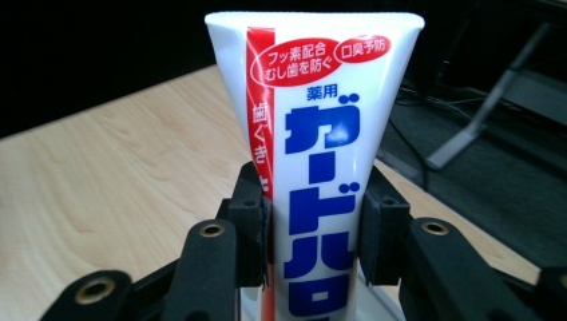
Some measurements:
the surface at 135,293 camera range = 2.3 inches
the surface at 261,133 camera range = 3.0 inches
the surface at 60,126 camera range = 16.8 inches
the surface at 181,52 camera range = 27.3 inches
